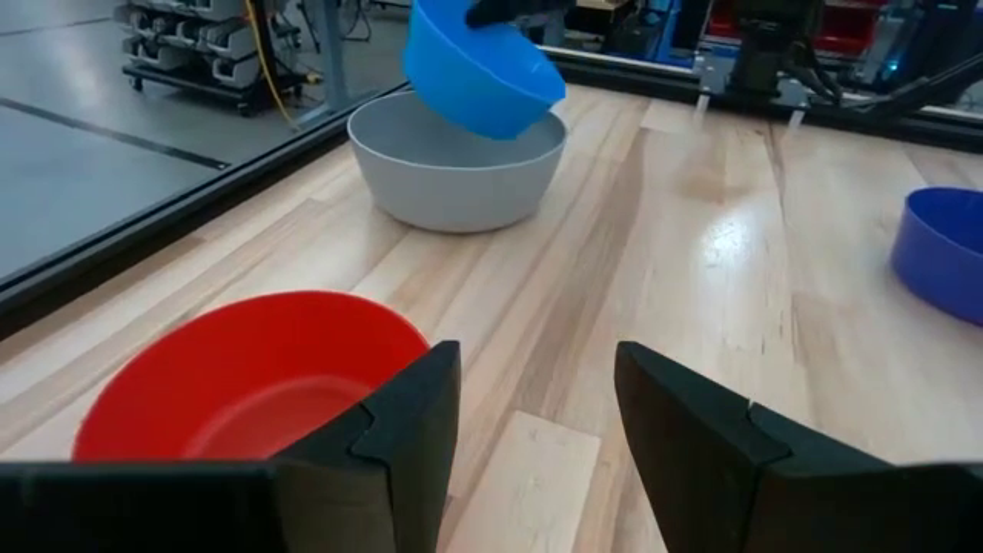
**Question:** Left or right: which way must the jaws travel to line up with the red bowl @ (x=248, y=386)?
**Answer:** Left, I think.

**Question:** Estimate how far the grey bowl @ (x=453, y=171) sits to the left or right of the gripper tips. In cm, please.
**Answer:** My estimate is 4 cm to the left.

**Question:** What's the approach distance from the fingertips to the grey bowl @ (x=453, y=171), in cm?
**Answer:** Estimated 23 cm.

**Question:** What is the projected distance from the fingertips to the red bowl @ (x=248, y=386) along the approach direction, in cm?
**Answer:** Looks like 10 cm.

**Question:** Compute the up-down displacement of the red bowl @ (x=248, y=386) from the gripper's pointing axis in the tool frame. In cm, please.
**Answer:** Should be 6 cm down.

